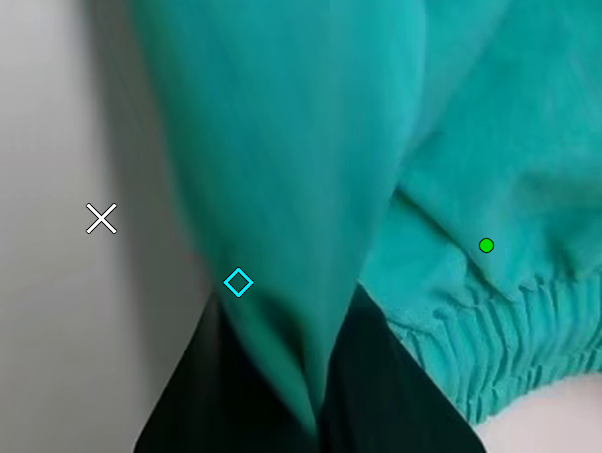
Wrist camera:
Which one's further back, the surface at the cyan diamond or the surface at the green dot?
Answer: surface at the green dot
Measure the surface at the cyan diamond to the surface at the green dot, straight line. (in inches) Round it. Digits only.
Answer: 2
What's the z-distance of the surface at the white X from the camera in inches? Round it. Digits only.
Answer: 5
